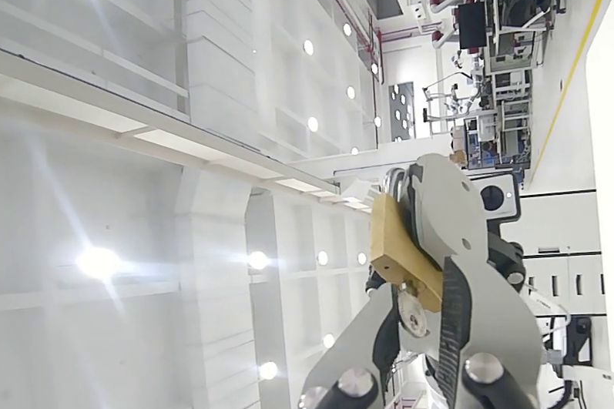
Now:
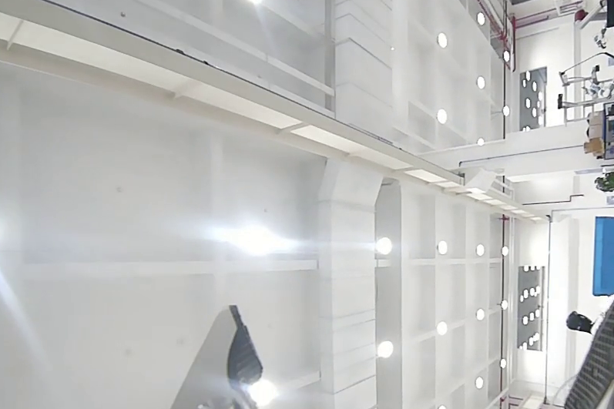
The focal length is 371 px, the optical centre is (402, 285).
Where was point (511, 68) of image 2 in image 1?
[380, 80]
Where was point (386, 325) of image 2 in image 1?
[267, 345]
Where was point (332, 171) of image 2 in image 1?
[190, 181]
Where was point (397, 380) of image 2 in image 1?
[285, 402]
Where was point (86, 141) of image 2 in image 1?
out of view
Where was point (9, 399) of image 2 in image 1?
out of view
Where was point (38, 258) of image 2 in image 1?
out of view
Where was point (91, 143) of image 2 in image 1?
out of view
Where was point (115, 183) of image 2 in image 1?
out of view
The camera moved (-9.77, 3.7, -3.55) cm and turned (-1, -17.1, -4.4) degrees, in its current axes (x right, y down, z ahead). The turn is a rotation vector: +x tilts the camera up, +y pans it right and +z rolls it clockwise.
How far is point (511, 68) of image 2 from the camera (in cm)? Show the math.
Match in image 1: (380, 80)
Lens distortion: small
With the camera's turn undone = (380, 80) rotated by (1, 17.1, 4.4) degrees = (510, 67)
Disparity in x = 510 - 511 = -1 px, too small to triangulate
Depth ≈ 765.3 cm
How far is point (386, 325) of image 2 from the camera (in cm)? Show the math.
Match in image 1: (267, 345)
Lens distortion: small
With the camera's turn undone = (267, 345) rotated by (1, 17.1, 4.4) degrees = (380, 329)
Disparity in x = 380 - 386 = -6 px, too small to triangulate
Depth ≈ 544.9 cm
